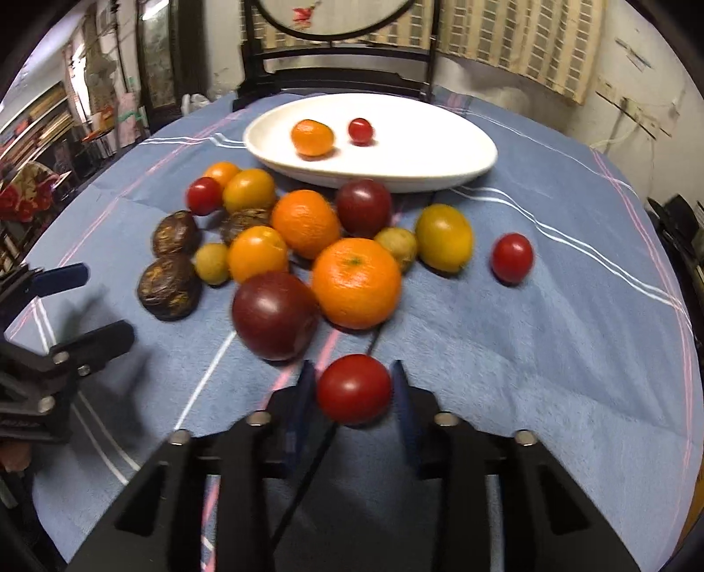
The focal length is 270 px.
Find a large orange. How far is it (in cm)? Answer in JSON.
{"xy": [357, 283], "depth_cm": 12.0}
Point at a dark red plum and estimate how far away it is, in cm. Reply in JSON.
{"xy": [273, 313], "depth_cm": 10.8}
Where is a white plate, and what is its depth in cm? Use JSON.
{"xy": [441, 184], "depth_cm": 17.9}
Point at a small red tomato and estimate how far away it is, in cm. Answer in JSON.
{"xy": [360, 131], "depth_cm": 23.7}
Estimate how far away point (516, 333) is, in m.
0.139
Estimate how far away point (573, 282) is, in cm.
16.1
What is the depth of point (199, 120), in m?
0.354
